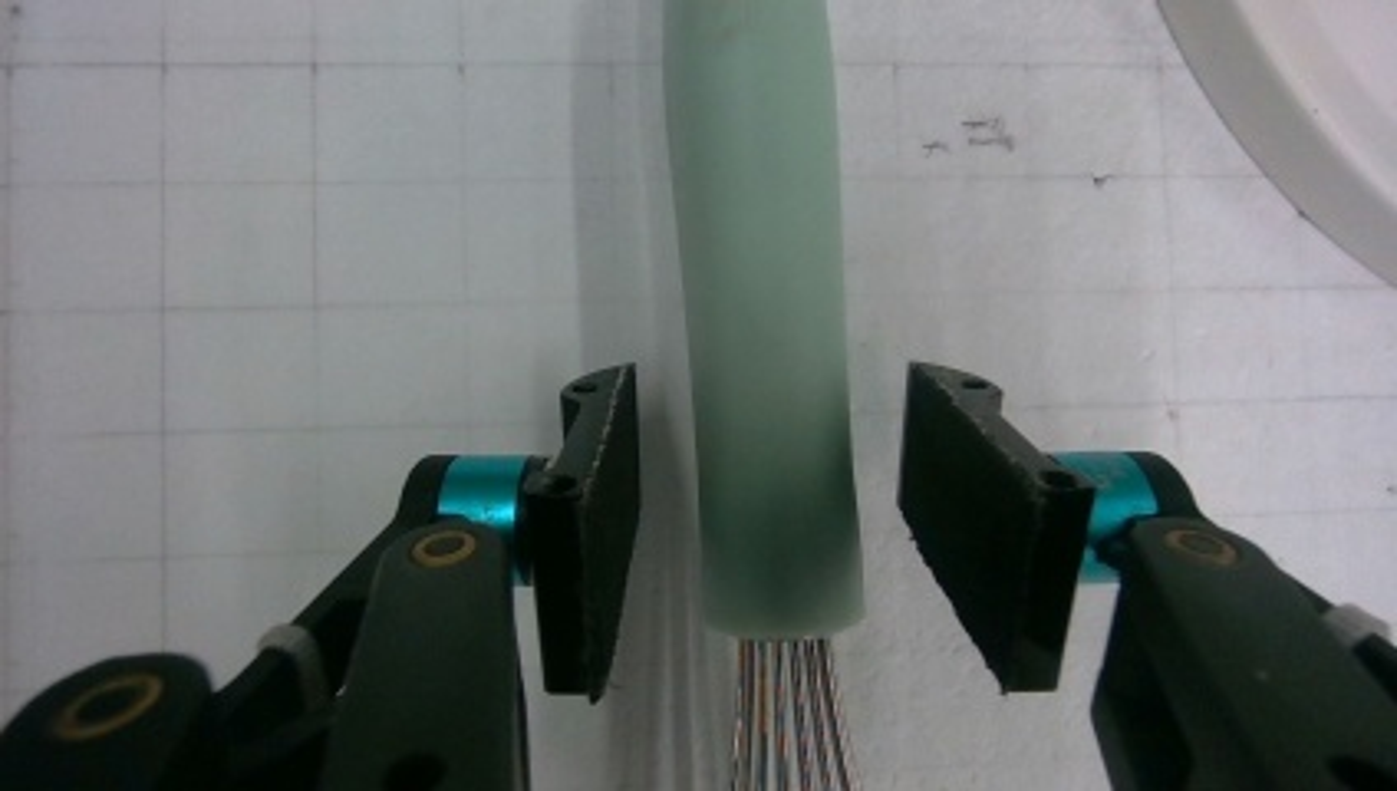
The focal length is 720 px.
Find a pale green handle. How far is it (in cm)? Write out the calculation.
Pixel: (749, 70)
Edges: (685, 321), (840, 312)
Apparent size = sqrt((840 - 685)^2 + (321 - 312)^2) = 155 px
Real size ≈ 2.1 cm
Distance = focal length * real size / apparent size = 720 * 2.1 / 155 = 9.8 cm
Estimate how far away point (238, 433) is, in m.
0.112
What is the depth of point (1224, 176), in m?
0.122
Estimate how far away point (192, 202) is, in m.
0.113
